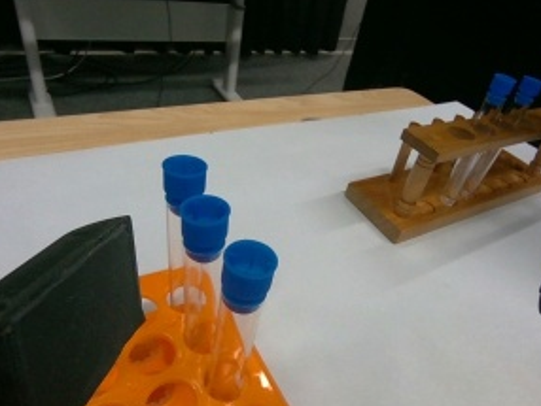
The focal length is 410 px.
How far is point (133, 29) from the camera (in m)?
1.56
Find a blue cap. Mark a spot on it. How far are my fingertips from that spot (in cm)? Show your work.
Where the fingertips would meet: at (335, 245), depth ≈ 11.4 cm
Blue cap: at (248, 257), depth ≈ 12.3 cm
Forward = object depth - fingertip depth = 12.3 - 11.4 = 0.9 cm
Right of the fingertips ≈ -2.5 cm
Down from the fingertips ≈ 0.4 cm
Distance = sqrt(forward^2 + right^2 + down^2) = sqrt(0.9^2 + (-2.5)^2 + 0.4^2) = 2.7 cm
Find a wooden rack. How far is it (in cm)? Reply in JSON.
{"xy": [396, 197], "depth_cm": 35.3}
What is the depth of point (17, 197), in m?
0.28
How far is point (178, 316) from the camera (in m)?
0.18
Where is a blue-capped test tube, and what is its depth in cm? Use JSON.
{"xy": [502, 82], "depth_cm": 30.3}
